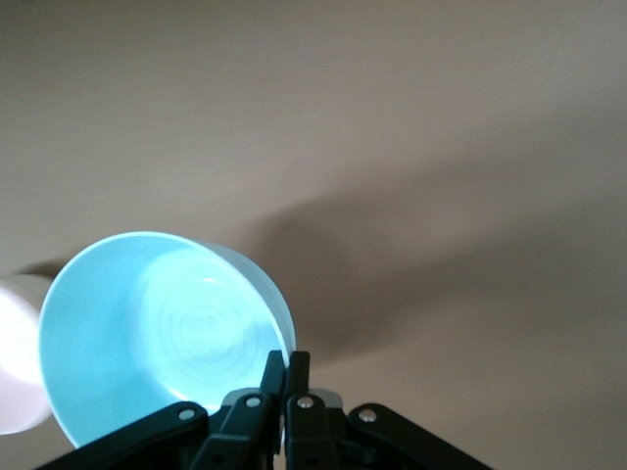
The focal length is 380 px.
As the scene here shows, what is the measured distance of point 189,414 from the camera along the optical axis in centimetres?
11.0

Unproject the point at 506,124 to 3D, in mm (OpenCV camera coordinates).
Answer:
(122, -72, 242)

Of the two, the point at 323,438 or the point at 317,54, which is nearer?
the point at 323,438

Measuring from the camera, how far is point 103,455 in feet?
0.308

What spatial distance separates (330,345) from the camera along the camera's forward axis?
28.5 cm

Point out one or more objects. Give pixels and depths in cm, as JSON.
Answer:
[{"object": "light blue bowl", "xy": [156, 333], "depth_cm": 19.2}, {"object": "pink bowl", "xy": [15, 355], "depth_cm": 26.4}]

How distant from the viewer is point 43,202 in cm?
29.1

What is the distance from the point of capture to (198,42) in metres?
0.257

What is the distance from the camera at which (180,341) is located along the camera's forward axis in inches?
7.55

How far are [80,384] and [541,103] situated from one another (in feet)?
0.975

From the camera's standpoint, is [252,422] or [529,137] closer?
[252,422]

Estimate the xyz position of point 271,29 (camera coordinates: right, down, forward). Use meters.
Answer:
(-0.029, -0.137, 0.250)

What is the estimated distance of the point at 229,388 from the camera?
0.191m

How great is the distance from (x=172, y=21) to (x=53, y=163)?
13.9 centimetres

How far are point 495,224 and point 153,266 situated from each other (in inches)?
8.33

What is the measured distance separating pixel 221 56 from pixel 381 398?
273 millimetres

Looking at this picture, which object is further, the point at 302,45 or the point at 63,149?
the point at 63,149

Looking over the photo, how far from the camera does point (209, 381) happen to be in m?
0.192
